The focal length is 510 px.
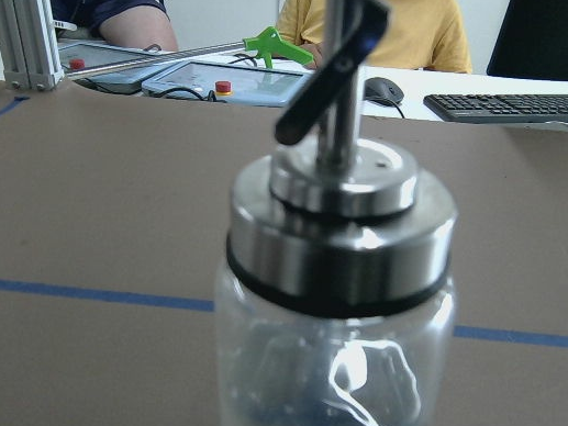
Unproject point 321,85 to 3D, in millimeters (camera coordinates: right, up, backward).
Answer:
(7, 25, -100)

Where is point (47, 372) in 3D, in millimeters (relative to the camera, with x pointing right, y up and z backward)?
(-127, -86, -275)

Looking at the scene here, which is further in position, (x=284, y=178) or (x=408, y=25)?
(x=408, y=25)

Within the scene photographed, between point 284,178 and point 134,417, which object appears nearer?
point 284,178

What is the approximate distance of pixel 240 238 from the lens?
0.108 m

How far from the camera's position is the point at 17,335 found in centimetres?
29.8

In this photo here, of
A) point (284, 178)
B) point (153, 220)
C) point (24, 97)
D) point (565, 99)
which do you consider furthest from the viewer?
point (565, 99)

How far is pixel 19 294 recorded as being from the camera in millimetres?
329

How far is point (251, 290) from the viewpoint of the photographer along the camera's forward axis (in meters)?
0.108

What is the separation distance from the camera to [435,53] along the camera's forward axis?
1486 mm

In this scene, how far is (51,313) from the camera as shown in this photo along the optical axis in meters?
0.315

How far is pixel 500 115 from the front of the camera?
0.940 meters

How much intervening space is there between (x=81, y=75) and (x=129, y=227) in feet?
2.166

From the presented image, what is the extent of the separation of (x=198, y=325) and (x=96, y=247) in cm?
11.8

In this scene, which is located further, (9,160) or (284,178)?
(9,160)

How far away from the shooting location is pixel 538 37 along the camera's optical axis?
27.54 inches

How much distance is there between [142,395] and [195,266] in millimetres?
115

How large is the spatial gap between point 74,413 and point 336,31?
0.773 ft

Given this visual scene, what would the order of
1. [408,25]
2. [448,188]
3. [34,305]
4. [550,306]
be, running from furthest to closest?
[408,25] → [448,188] → [550,306] → [34,305]

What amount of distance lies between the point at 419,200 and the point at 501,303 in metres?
0.269

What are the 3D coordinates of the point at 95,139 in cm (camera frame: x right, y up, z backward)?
(-20.2, 7.8, -55.0)

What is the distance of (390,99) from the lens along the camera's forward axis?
3.320 feet

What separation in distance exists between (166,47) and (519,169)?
116.9cm
